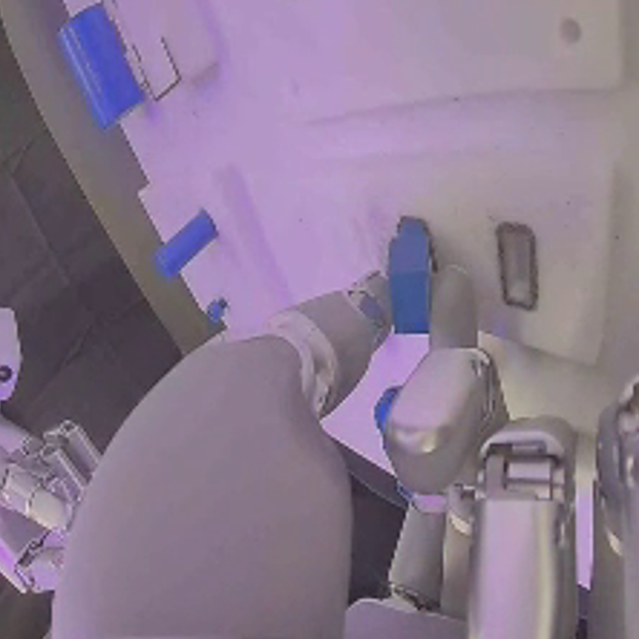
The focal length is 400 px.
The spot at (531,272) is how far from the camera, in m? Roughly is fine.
Seen from the camera, the spot at (531,272) lies at a depth of 0.10 m.
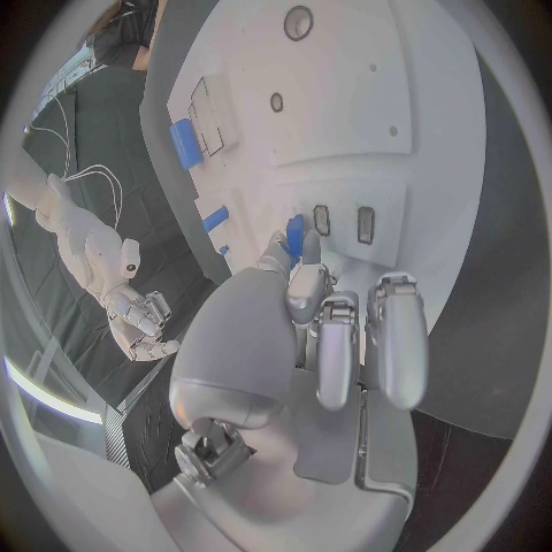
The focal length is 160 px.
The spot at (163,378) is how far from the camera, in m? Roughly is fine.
Seen from the camera, the spot at (163,378) lies at a depth of 0.86 m.
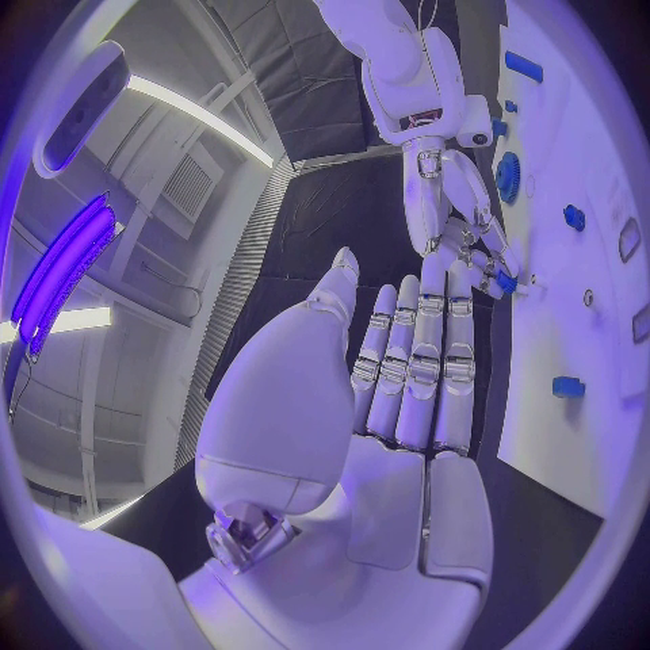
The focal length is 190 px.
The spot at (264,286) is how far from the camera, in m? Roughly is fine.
Seen from the camera, the spot at (264,286) lies at a depth of 1.11 m.
